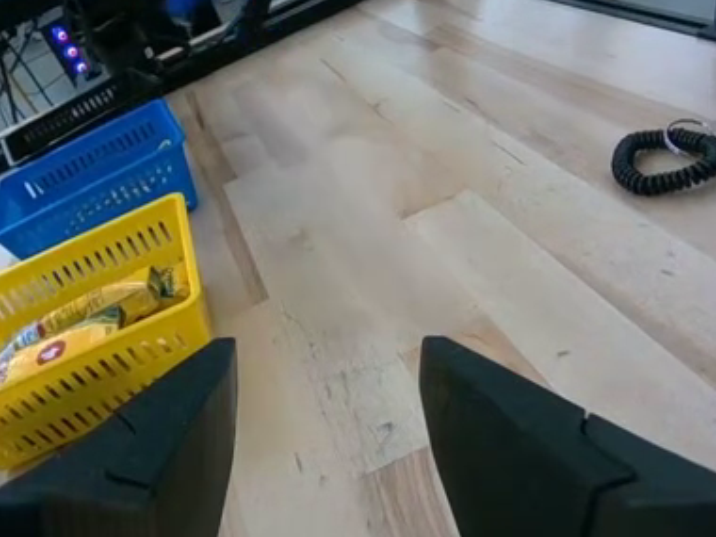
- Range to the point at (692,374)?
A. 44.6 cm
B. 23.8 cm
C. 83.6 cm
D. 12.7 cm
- B
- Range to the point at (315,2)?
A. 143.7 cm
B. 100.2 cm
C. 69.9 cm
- C
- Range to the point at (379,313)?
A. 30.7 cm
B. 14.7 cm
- A
